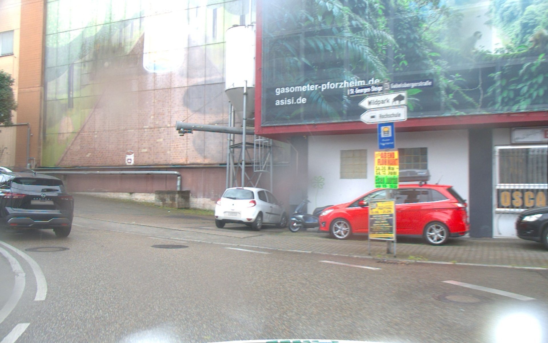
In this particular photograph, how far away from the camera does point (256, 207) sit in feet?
53.9

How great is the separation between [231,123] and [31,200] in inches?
588

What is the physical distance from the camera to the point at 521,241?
43.0 feet

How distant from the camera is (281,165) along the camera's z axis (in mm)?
25326

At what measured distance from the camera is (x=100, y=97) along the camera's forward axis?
31.1m

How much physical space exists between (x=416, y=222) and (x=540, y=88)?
5010 millimetres

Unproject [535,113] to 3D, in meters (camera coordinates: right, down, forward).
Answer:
(7.31, -1.48, 13.09)

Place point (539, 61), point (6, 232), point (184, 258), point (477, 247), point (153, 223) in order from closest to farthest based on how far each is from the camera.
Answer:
1. point (184, 258)
2. point (6, 232)
3. point (477, 247)
4. point (539, 61)
5. point (153, 223)

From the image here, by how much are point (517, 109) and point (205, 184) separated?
18157 millimetres

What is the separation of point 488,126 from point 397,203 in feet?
13.0

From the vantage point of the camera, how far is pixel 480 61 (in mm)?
13722

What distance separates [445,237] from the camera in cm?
1280

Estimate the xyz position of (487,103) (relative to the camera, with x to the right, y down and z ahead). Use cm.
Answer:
(615, -183, 1357)

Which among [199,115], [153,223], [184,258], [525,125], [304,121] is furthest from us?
[199,115]

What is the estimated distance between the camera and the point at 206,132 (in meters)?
27.7

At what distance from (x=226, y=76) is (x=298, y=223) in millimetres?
13859

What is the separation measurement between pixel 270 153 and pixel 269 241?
11.6m

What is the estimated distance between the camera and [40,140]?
33291 mm

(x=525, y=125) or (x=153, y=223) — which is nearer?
(x=525, y=125)

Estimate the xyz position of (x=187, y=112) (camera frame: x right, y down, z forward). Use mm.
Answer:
(-5601, -3311, 28383)

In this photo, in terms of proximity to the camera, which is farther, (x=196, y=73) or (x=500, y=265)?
(x=196, y=73)

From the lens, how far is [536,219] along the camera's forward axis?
11760 mm

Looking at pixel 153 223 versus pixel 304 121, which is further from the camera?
pixel 153 223
